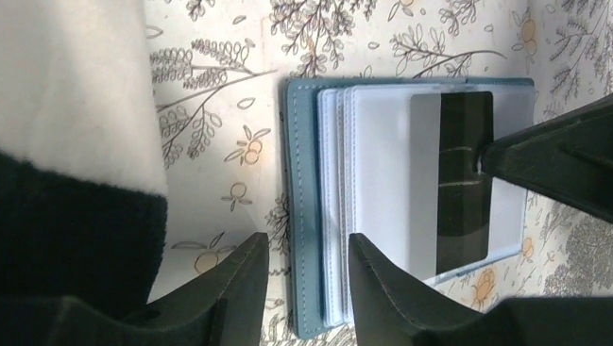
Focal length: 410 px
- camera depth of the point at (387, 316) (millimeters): 75
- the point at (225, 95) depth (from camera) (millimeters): 137
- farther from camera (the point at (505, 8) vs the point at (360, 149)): point at (505, 8)
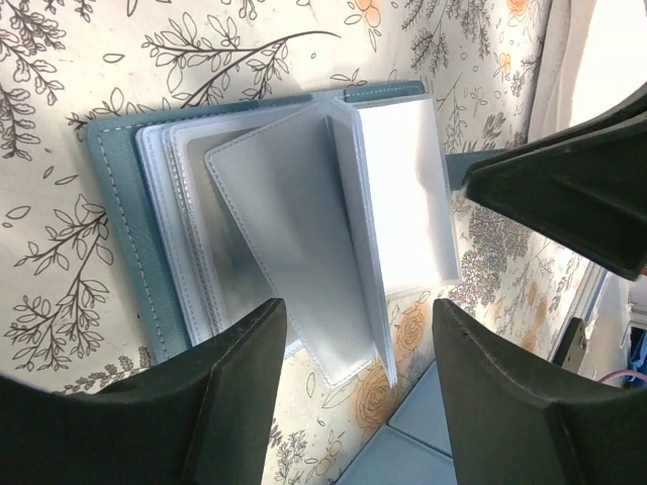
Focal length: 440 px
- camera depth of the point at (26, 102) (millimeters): 120
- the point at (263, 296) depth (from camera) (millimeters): 162
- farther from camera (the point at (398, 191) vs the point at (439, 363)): point at (398, 191)
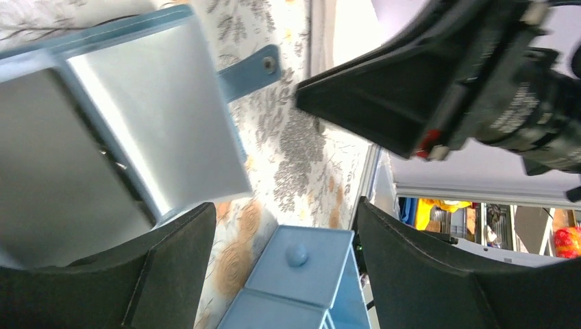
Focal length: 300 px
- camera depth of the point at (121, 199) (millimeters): 143
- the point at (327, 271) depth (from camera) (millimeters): 235
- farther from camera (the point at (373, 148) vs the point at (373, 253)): point at (373, 148)
